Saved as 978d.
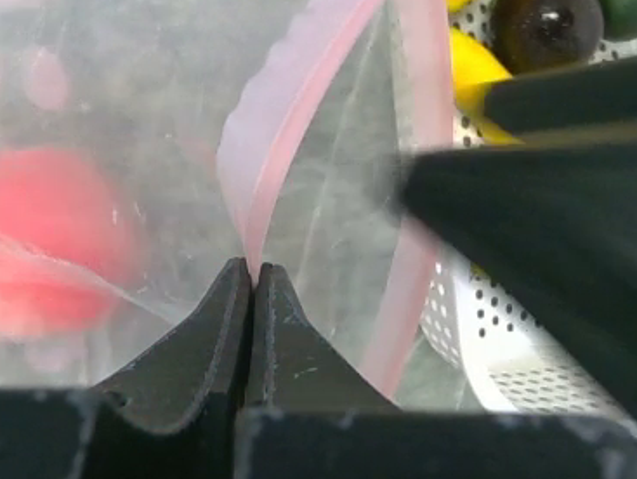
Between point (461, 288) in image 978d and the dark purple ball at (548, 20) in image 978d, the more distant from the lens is the dark purple ball at (548, 20) in image 978d.
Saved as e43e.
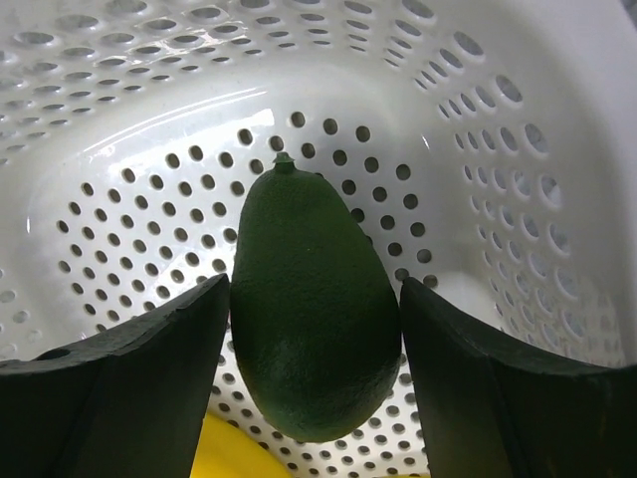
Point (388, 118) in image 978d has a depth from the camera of 0.408 metres.
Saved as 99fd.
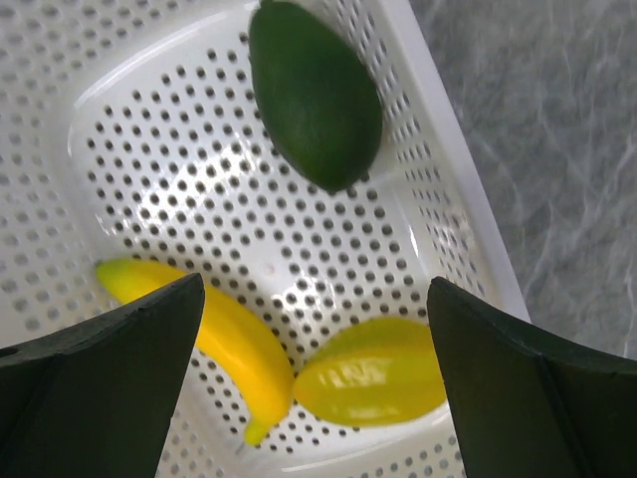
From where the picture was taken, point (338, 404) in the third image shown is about 0.223 metres away.
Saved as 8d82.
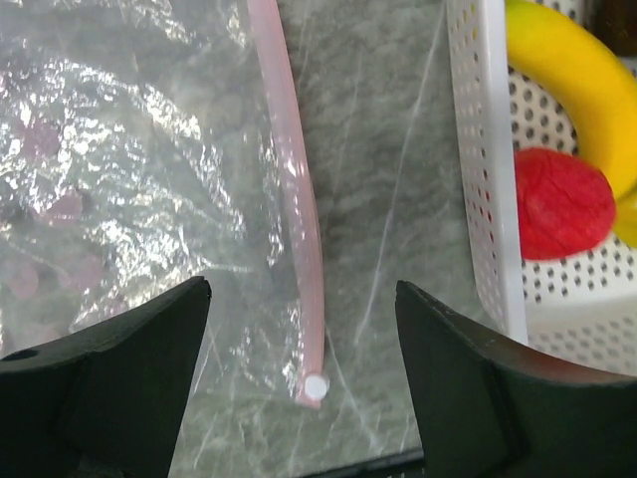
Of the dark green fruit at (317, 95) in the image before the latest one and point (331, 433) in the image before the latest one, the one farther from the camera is point (331, 433) in the image before the latest one.
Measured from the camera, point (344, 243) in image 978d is 0.400 metres away.
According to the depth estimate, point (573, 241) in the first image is 0.142 metres from the camera.
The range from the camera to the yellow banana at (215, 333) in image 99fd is 0.229 metres.
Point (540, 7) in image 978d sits 0.383 metres from the camera.
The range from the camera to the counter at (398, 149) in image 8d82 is 0.251 metres.
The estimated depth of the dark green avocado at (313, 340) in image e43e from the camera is 0.109 metres.
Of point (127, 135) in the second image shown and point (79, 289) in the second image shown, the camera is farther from point (79, 289) in the second image shown.
